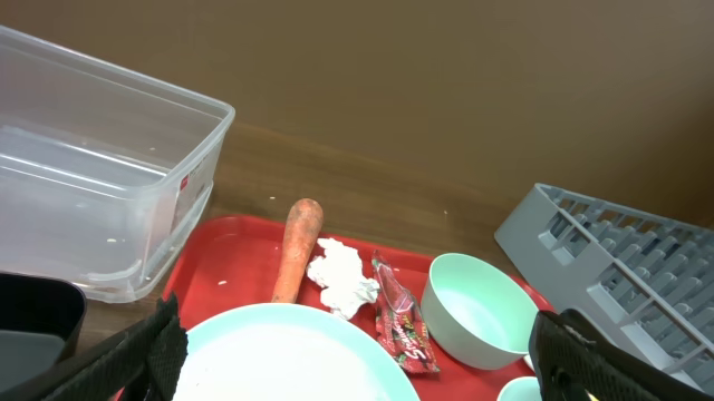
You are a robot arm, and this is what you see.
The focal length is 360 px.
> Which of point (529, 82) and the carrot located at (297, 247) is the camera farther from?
point (529, 82)
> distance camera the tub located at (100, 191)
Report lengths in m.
around 0.204 m
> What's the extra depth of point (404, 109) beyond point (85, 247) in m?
around 0.384 m
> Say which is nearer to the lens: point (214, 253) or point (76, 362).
point (76, 362)
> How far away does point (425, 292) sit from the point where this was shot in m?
around 0.341 m
